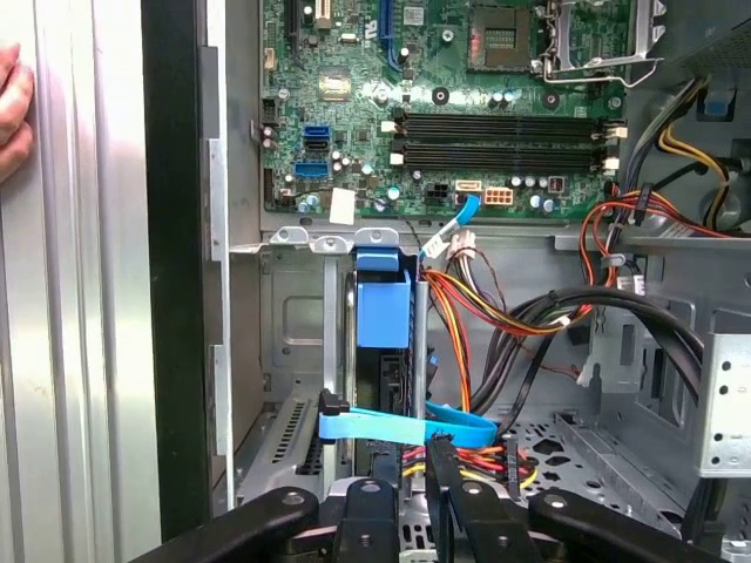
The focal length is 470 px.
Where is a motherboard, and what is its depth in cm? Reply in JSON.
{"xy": [413, 104], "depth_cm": 32.2}
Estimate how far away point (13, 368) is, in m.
0.358
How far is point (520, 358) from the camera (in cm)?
35.7
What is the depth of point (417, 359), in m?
0.203
